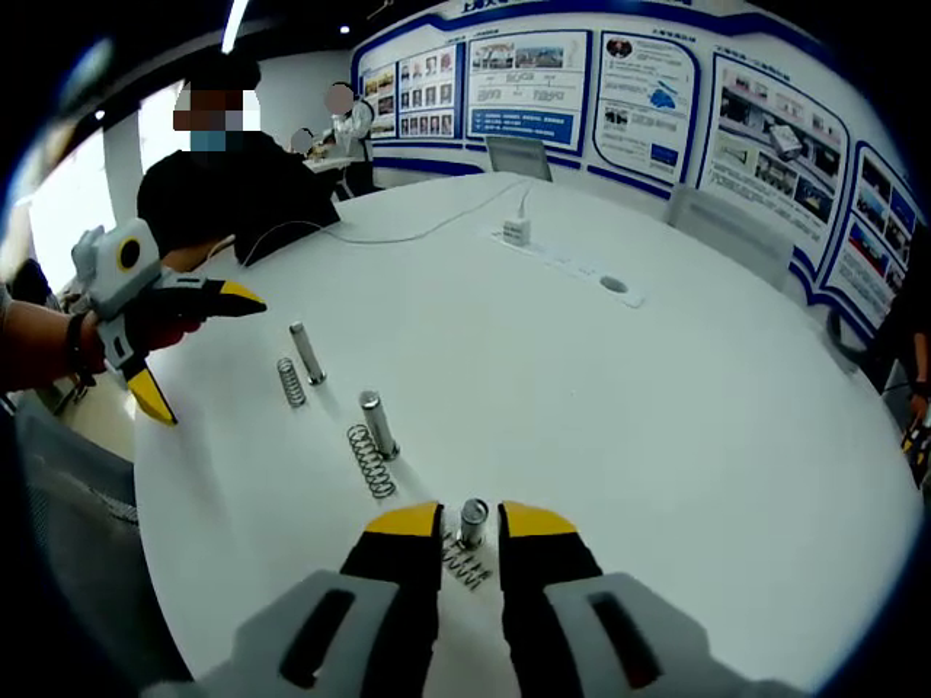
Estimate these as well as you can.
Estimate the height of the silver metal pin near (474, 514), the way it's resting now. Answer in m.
The silver metal pin near (474, 514) rises 0.058 meters from the table.
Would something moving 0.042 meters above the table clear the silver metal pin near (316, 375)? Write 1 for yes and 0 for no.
0
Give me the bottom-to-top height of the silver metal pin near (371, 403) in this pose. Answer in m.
The silver metal pin near (371, 403) rises 0.057 meters from the table.
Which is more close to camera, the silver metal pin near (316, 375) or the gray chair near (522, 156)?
Out of the silver metal pin near (316, 375) and the gray chair near (522, 156), closest to the camera is the silver metal pin.
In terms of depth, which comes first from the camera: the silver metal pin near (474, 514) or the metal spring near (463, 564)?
Measured from the camera, the closer of the silver metal pin near (474, 514) and the metal spring near (463, 564) is the silver metal pin.
